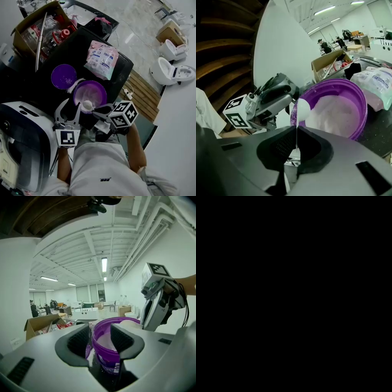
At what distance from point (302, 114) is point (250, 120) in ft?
0.42

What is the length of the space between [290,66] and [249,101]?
4.335 ft

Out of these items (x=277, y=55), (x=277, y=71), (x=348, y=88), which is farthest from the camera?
(x=277, y=71)

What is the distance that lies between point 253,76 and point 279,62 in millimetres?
790

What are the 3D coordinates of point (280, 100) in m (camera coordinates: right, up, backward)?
(-0.030, -0.005, -0.141)

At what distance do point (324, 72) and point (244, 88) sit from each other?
180.1 cm

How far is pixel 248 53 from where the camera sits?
1.03 metres

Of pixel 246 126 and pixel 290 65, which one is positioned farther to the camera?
pixel 290 65

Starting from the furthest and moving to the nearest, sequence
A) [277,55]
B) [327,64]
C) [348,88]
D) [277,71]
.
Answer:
1. [277,71]
2. [277,55]
3. [327,64]
4. [348,88]

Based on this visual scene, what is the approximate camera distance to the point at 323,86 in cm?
17.4

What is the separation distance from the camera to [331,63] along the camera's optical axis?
2.604 feet

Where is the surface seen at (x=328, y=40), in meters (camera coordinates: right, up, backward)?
(2.735, 4.592, -3.441)

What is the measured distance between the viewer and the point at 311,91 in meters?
0.20

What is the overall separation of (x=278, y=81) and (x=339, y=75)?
815 millimetres

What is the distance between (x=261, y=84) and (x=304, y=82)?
1176mm

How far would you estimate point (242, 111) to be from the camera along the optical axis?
13.4 cm

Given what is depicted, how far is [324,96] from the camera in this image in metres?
0.20

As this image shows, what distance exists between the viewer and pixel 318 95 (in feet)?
0.66

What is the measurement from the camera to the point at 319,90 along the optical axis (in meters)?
0.19

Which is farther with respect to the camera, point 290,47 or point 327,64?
point 290,47

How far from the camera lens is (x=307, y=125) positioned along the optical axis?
181 millimetres

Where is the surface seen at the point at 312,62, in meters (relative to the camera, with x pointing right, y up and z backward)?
(0.248, 0.482, -0.762)

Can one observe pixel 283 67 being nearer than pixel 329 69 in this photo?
No
